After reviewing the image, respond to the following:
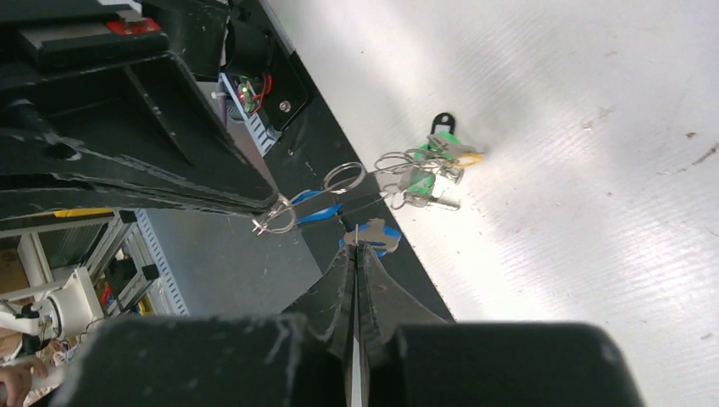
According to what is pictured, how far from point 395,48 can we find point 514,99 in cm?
12.8

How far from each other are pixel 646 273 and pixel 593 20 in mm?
191

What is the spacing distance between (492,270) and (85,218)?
2.628 meters

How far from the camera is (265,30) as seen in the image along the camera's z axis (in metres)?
0.446

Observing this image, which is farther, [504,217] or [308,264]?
[308,264]

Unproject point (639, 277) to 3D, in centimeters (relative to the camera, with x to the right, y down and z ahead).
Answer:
(20.9, 5.3, 27.0)

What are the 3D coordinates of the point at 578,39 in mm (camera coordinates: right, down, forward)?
(165, -127, 274)

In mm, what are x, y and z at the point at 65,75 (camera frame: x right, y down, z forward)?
(-106, -47, 131)

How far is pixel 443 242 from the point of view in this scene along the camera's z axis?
0.356 meters

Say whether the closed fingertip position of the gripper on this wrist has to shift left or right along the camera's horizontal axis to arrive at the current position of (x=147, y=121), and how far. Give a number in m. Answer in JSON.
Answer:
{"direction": "left", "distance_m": 0.089}

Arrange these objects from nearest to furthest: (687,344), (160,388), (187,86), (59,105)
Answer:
(160,388), (59,105), (187,86), (687,344)

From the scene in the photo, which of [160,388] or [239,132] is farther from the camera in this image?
[239,132]

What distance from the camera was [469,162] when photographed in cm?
32.9

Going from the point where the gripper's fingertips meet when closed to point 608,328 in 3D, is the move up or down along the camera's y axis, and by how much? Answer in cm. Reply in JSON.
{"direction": "down", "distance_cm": 7.8}

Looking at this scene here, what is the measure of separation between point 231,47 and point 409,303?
1.356 ft

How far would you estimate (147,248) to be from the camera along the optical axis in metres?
0.700

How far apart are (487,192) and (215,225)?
16.42 inches

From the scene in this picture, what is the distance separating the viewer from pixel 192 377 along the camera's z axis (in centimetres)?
3.0

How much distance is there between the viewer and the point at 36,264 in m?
2.139

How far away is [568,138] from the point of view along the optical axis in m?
0.286

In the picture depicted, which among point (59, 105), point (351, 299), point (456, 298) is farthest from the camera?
point (456, 298)

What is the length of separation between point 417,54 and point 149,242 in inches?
24.05

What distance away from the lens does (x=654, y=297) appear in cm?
26.6

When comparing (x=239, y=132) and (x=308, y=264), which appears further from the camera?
(x=239, y=132)

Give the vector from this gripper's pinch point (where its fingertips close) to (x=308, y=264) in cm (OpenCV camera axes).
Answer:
(-6.4, 5.5, 31.5)

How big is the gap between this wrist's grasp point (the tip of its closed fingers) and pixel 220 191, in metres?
0.066

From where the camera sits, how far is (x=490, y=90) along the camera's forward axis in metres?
0.314
